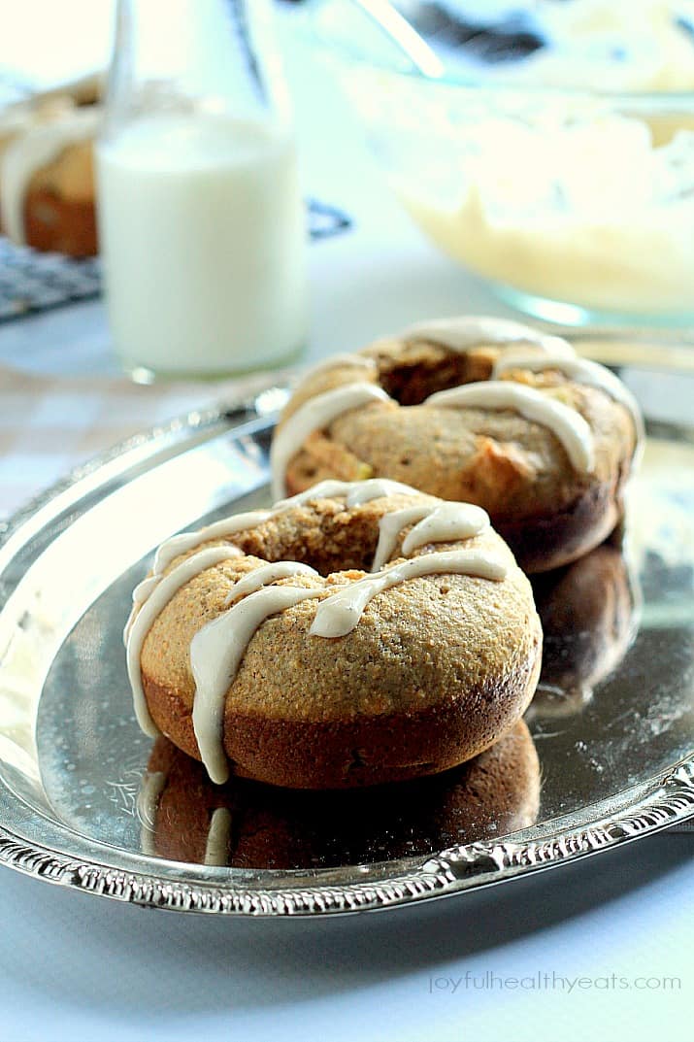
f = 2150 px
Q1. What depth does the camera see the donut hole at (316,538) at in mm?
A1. 447

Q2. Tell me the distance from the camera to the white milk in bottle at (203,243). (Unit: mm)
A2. 618

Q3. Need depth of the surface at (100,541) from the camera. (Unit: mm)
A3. 509

